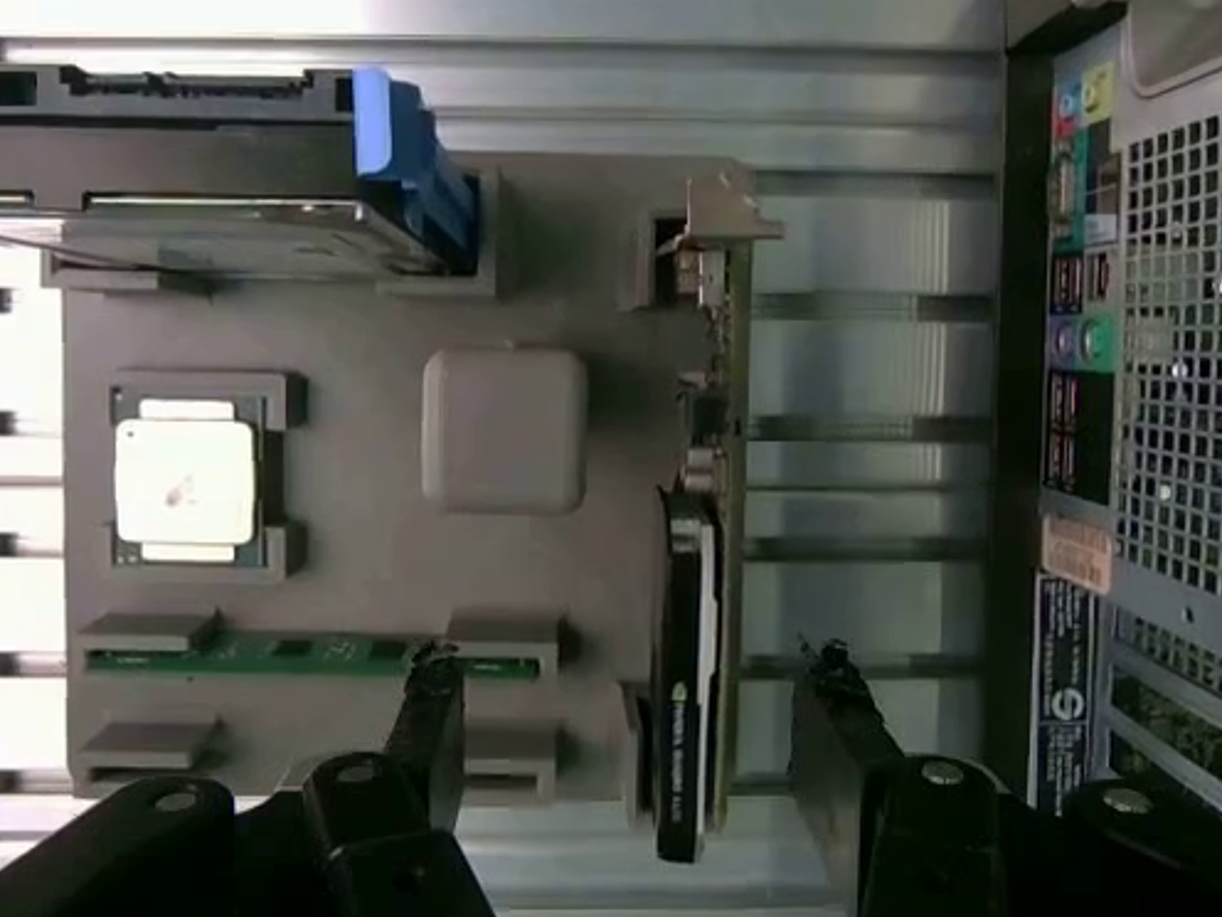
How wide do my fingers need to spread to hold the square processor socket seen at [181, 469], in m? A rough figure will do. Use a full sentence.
Width-wise, the square processor socket seen at [181, 469] comes in at 0.04 m.
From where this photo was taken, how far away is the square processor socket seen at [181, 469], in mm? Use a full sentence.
The z-distance from the camera to the square processor socket seen at [181, 469] is 293 mm.
